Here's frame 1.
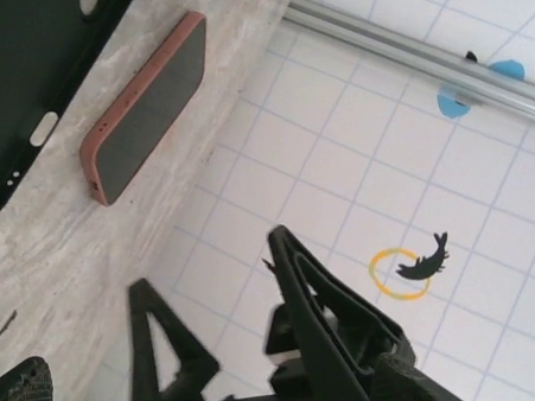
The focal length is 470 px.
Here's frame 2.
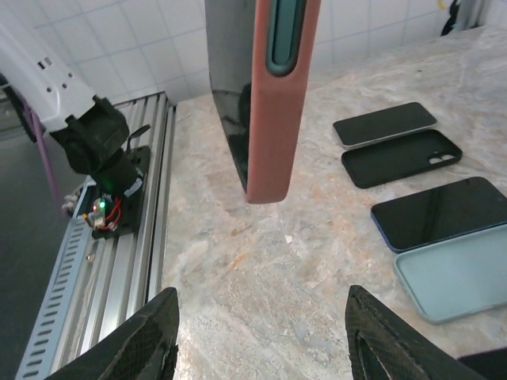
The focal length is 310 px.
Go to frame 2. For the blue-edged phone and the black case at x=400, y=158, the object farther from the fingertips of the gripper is the black case.
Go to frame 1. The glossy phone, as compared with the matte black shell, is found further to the right in the image.
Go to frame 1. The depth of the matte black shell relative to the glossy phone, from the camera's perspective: closer.
